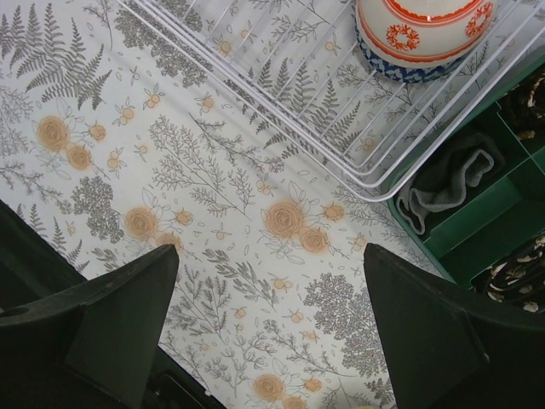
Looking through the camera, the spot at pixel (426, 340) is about 8.8 centimetres away.
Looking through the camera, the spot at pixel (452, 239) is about 36.0 centimetres away.
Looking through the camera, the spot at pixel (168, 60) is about 36.1 centimetres away.
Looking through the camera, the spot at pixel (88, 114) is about 38.2 centimetres away.
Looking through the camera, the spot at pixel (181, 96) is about 36.7 centimetres away.
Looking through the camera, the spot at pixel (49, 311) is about 7.4 centimetres away.
